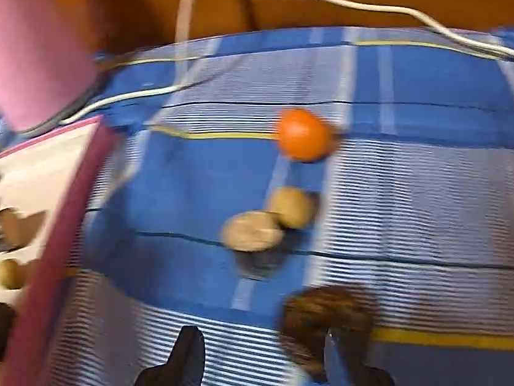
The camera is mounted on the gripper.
Checking the pink kettle at (24, 56) against the orange at (304, 137), the one with less depth is the orange.
To fit around the orange at (304, 137), the fingers should spread 4.0 centimetres.
Relative to the camera, the small tan round fruit at (290, 203) sits at a depth of 22.7 centimetres.
